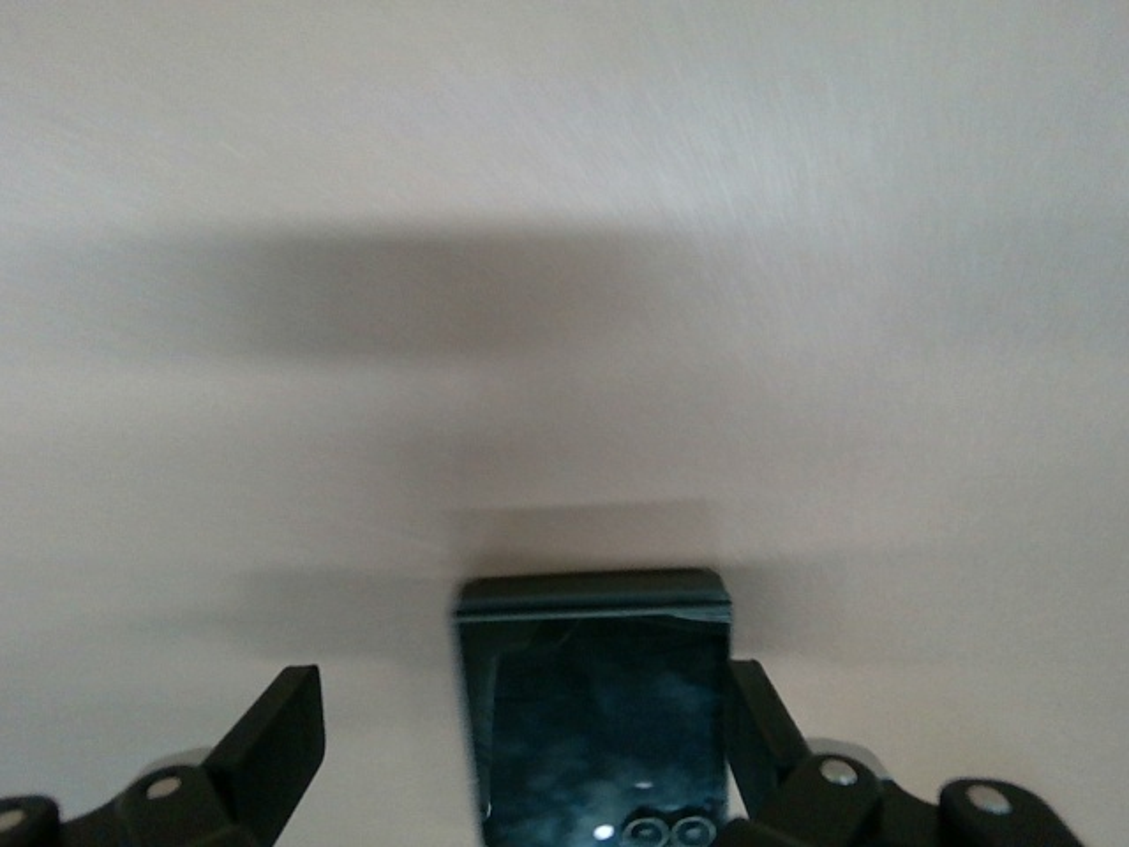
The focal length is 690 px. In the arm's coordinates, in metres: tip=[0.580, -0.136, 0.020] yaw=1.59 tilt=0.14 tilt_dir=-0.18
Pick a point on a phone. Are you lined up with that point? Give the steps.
Phone: pixel (593, 671)
Going straight down, the gripper lands at: (527, 648)
Offset right in the image ≈ 0.017 m
Offset up in the image ≈ -0.007 m
Image right, in the arm's axes = (cos(yaw), sin(yaw)) = (cos(1.59), sin(1.59)) = (-0.019, 1.000)
Image up, in the arm's axes = (-sin(yaw), cos(yaw)) = (-1.000, -0.019)
Move = offset right * image right + offset up * image up = 0.017 * (-0.019, 1.000) + (-0.007) * (-1.000, -0.019) = (0.007, 0.017) m
Goal = tip + move = (0.580, -0.136) + (0.007, 0.017) = (0.587, -0.119) m
Length of the move = sqrt(0.007^2 + 0.017^2) = 0.018 m
Lined up (within 0.02 m)? 0.018 < 0.02, so yes
